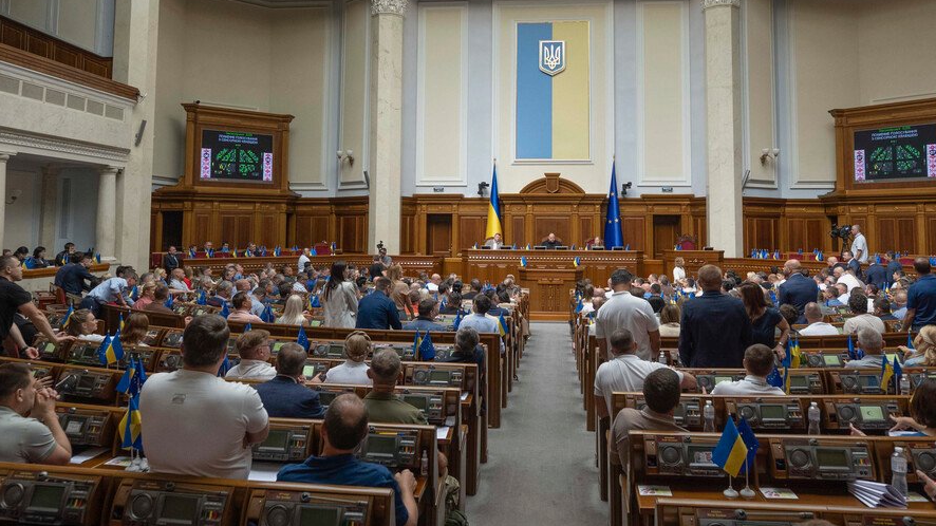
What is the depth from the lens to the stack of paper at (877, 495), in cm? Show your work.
Edge pixels: (849, 491), (906, 498)
Real span across the view ~ 23.8 cm
Apparent span = sqrt((906 - 849)**2 + (498 - 491)**2) = 57 px
Focal length ~ 760 px
Distance = focal length * real span / apparent span = 760 * 23.8 / 57 = 317.3 cm
